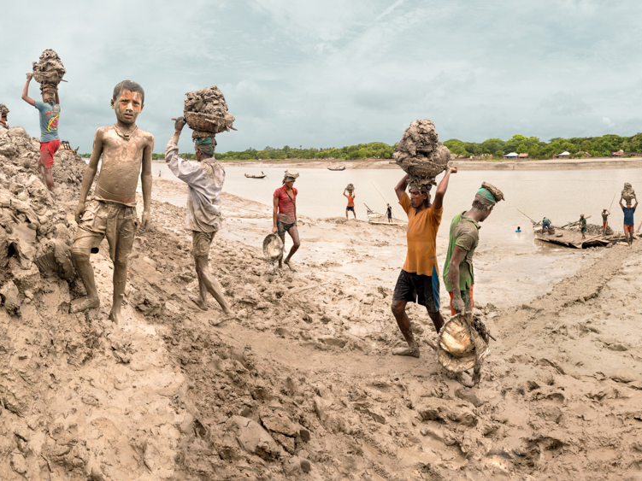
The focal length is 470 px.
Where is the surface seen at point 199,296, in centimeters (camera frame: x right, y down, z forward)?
(-140, 65, 537)

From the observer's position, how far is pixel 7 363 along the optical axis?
2.50 meters

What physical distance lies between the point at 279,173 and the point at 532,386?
57303 millimetres

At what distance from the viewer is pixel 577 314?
6.17 m

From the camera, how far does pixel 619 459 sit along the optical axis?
331 centimetres

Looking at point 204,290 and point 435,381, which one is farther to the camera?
point 204,290

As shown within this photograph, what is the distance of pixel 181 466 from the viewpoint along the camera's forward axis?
2.55 metres

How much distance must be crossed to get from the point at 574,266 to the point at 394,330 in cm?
612

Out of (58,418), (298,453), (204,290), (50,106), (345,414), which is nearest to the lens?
(58,418)

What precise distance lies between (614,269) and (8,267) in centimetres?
905

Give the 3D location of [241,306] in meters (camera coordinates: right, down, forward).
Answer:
(-0.99, 0.81, 5.77)

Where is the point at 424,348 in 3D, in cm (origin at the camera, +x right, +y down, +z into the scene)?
(110, 115, 507)

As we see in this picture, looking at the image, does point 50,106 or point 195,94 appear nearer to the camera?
point 195,94

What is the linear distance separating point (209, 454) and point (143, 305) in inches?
66.5

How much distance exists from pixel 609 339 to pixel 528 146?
78.9m

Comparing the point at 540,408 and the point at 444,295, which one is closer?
the point at 540,408

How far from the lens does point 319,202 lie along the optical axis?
26047mm

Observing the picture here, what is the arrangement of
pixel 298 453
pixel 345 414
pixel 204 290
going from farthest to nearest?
pixel 204 290 → pixel 345 414 → pixel 298 453

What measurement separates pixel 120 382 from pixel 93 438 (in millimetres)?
495

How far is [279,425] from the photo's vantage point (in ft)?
10.0

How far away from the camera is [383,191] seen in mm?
33514

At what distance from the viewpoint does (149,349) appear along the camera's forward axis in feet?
11.1

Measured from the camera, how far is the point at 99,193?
336 centimetres
